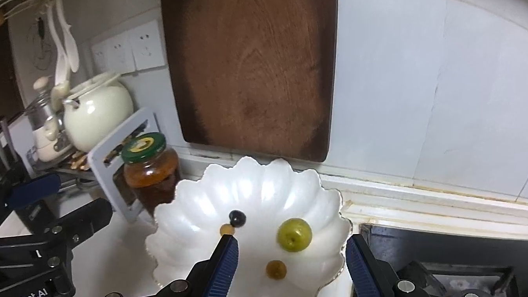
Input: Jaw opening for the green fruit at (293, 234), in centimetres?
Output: 4.9 cm
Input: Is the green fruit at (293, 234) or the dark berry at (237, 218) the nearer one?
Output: The green fruit
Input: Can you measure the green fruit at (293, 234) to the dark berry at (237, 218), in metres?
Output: 0.100 m
